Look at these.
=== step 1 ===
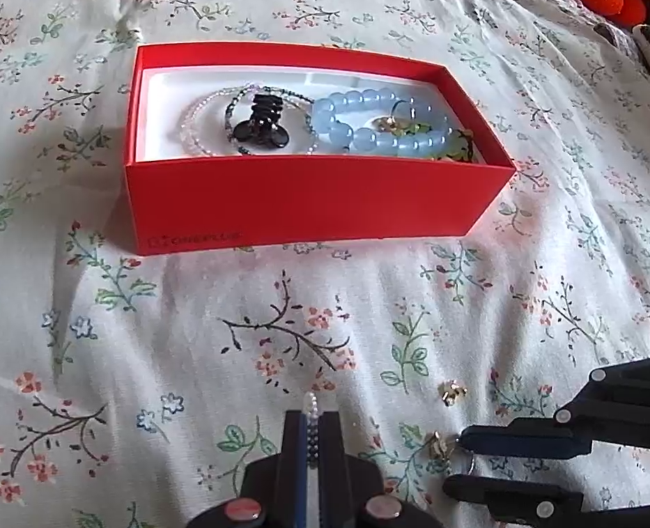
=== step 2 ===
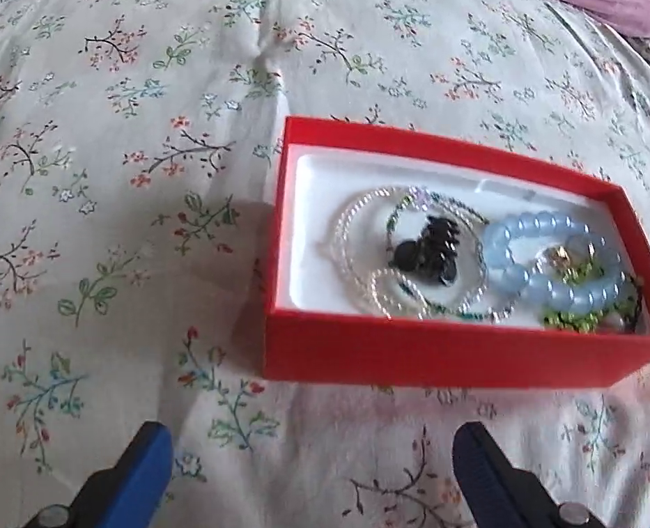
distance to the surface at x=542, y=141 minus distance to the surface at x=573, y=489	12.2 cm
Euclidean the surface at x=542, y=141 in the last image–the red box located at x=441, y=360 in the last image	21.0 cm
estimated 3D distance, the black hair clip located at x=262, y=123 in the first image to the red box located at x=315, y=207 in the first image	4.3 cm
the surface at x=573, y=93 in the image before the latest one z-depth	40.1 cm
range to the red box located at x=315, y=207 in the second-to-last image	18.6 cm
